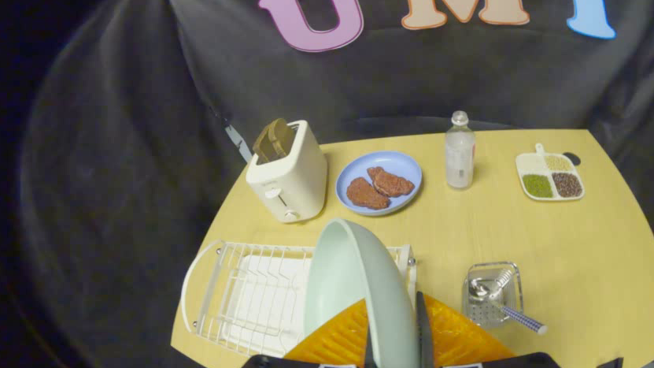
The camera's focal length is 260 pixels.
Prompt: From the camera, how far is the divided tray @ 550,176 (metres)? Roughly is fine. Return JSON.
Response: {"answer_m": 0.41}

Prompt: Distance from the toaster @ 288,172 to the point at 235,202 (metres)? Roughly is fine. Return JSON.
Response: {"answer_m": 0.36}

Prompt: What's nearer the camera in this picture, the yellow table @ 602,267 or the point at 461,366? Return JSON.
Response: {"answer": "point at 461,366"}

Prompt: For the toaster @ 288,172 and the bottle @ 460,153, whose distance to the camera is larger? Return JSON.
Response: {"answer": "toaster"}

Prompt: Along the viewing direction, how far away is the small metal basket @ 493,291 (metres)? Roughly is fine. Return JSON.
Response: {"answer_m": 0.30}

